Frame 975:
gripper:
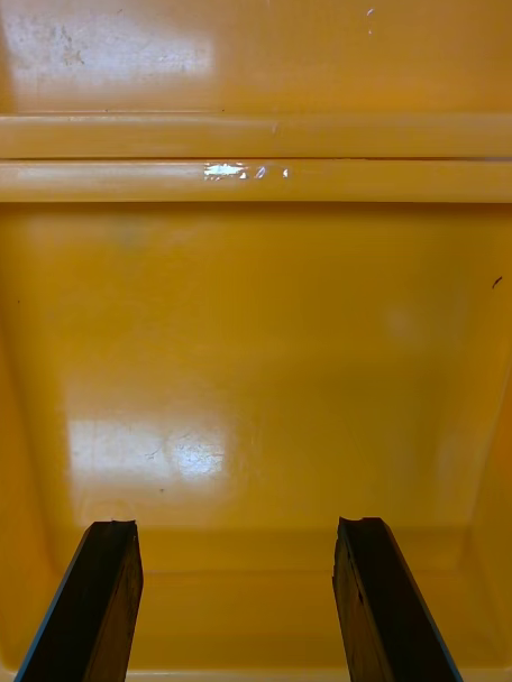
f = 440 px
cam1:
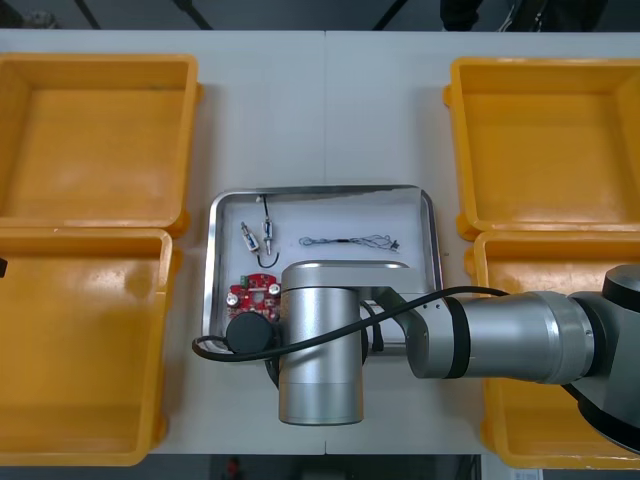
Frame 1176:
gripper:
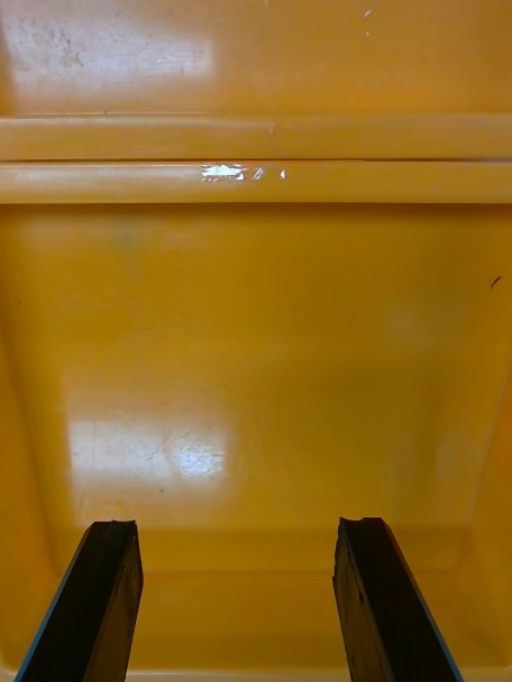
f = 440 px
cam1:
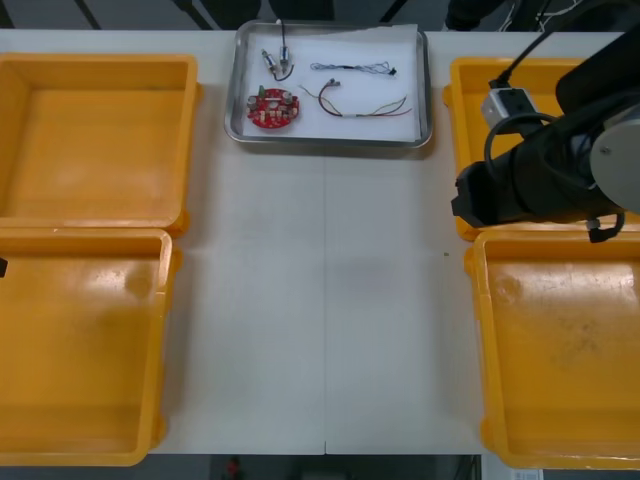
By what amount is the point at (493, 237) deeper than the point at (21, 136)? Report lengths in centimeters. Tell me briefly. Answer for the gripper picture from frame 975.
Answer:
The point at (493, 237) is 8.5 cm farther back.
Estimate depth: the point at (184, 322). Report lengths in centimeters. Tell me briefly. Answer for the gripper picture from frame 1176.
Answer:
Maybe 25.0 cm.
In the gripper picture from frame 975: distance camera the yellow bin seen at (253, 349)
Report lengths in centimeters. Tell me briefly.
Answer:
25.8 cm from the camera.
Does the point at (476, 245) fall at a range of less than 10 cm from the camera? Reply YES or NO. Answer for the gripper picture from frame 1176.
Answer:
NO.
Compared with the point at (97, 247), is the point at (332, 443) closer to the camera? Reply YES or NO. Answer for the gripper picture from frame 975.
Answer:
NO.
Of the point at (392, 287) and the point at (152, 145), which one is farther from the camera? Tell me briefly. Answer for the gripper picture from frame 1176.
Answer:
The point at (392, 287) is further.
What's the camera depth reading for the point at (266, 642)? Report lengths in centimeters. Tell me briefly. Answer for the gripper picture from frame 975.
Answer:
The camera is 29.2 cm from the point at (266, 642).
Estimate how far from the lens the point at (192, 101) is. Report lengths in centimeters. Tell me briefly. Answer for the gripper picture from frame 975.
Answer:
About 20.6 cm from the camera.
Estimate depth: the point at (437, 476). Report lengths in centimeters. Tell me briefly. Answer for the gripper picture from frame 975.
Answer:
About 29.9 cm.
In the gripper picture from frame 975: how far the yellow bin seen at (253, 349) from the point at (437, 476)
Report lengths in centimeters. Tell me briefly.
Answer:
They're about 15.4 cm apart.
